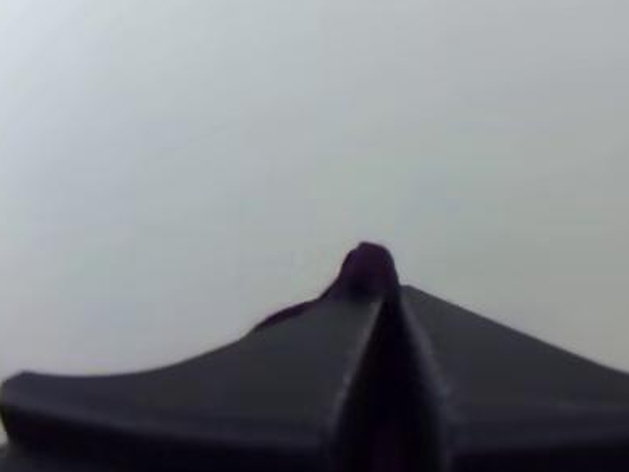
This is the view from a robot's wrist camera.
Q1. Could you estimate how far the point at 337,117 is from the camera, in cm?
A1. 49.3 cm

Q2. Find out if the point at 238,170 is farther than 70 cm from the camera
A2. no

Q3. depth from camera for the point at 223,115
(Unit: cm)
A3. 51.1 cm

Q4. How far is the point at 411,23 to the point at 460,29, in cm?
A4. 4.4 cm

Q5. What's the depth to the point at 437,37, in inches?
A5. 18.0 in

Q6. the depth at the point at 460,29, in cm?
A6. 45.2 cm

